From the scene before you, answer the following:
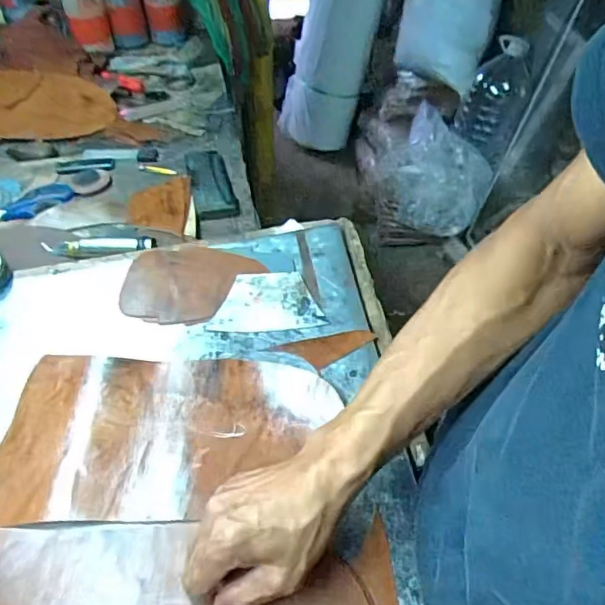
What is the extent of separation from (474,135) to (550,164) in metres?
0.26

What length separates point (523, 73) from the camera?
165.7 centimetres

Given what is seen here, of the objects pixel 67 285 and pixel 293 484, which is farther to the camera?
pixel 67 285

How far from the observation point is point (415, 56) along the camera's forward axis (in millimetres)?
1906

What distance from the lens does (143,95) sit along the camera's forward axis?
97.2 cm

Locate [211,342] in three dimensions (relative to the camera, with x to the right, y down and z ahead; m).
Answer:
(-0.093, 0.040, 0.551)

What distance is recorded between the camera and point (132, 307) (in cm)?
58.8

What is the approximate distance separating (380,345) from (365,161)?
1.85 metres

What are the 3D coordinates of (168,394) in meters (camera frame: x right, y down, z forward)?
(-0.126, 0.086, 0.510)

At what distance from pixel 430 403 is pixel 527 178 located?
1594 millimetres

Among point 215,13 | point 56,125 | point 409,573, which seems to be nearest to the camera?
point 409,573

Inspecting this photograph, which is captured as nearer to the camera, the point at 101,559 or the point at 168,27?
the point at 101,559

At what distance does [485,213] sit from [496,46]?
0.51 meters

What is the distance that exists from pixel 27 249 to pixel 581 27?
161.1 cm

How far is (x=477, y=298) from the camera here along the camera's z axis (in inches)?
14.47

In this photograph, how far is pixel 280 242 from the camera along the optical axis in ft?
2.06

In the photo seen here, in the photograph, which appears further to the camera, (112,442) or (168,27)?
(168,27)

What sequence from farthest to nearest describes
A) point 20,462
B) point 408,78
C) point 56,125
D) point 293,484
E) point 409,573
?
1. point 408,78
2. point 56,125
3. point 20,462
4. point 409,573
5. point 293,484

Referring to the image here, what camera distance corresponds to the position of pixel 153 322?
0.57 meters

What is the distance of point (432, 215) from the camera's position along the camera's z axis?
1.77 m

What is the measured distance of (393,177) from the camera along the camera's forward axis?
1791 millimetres

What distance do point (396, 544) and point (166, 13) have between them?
104.7 centimetres

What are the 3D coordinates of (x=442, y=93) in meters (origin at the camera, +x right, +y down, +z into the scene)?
(0.487, -0.728, 1.890)
